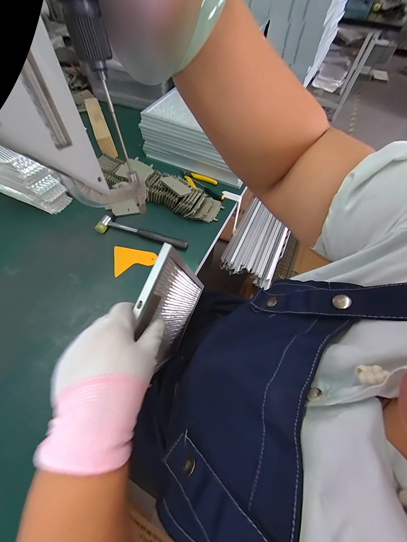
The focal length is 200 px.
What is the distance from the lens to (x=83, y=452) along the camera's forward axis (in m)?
0.13

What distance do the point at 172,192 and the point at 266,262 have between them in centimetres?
33.4

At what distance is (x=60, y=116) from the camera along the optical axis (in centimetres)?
14.8

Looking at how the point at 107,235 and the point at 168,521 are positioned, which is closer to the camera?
the point at 168,521

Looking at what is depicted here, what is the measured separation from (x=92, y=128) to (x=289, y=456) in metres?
0.88

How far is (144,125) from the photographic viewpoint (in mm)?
614

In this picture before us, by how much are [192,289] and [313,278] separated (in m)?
0.35

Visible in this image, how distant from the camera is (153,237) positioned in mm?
514

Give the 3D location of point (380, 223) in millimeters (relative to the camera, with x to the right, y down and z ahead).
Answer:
(150, -40, 171)

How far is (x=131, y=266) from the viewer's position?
1.575ft

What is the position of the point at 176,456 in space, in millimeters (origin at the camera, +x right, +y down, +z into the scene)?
(-24, 171, 186)

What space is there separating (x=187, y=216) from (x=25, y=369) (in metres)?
0.47

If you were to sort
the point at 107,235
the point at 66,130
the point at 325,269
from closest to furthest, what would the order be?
the point at 66,130 → the point at 325,269 → the point at 107,235

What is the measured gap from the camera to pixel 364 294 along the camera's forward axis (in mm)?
174

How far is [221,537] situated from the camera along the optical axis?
5.07 inches

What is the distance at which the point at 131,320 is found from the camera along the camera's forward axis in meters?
0.21

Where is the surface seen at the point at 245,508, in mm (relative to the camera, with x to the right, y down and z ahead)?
(27, 157, 134)

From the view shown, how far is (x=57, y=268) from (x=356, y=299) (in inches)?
24.39

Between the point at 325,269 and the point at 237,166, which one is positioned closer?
the point at 325,269

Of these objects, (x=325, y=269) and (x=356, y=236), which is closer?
(x=356, y=236)

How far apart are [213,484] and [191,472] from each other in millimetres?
28

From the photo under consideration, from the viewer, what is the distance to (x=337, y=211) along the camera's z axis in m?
0.19

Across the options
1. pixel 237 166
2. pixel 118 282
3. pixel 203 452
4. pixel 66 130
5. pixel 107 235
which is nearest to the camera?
pixel 66 130
